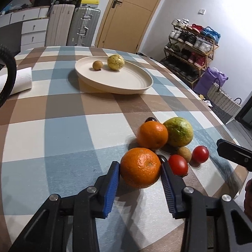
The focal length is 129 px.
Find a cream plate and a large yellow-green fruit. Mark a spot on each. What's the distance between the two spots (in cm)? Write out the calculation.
Cream plate: at (122, 82), depth ≈ 32.9 cm
Large yellow-green fruit: at (178, 131), depth ≈ 19.9 cm
Difference across the image ≈ 17.3 cm
Depth difference = 32.9 - 19.9 = 13.0 cm
Straight-line distance = √(difference across the image² + depth difference²) = √(17.3² + 13.0²) = 21.6 cm
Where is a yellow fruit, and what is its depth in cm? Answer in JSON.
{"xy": [116, 62], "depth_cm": 33.8}
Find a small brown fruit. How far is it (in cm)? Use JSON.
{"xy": [97, 64], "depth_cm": 31.5}
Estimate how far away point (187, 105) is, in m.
0.39
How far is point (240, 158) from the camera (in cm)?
19.1
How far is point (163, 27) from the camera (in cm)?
200.9
